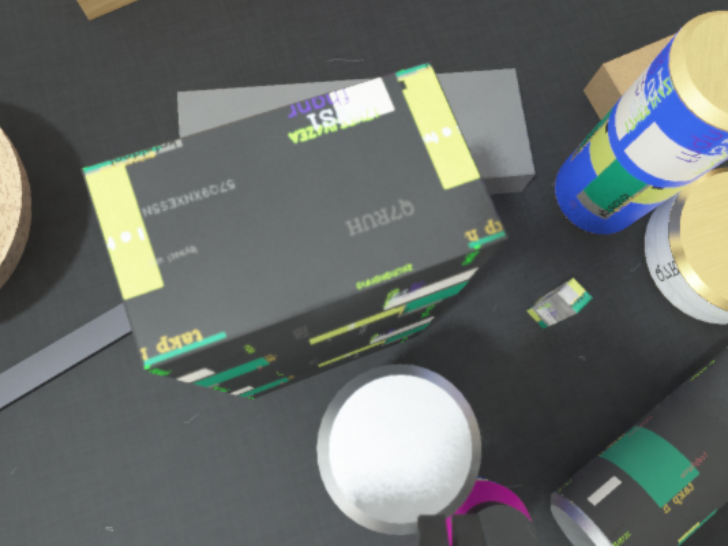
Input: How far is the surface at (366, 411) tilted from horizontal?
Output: 0 degrees
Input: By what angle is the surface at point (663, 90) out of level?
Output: 90 degrees
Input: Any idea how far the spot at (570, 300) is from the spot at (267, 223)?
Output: 18.5 centimetres
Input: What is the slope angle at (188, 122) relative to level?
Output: 0 degrees
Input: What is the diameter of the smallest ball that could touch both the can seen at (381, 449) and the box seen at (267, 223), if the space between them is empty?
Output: 1.5 centimetres
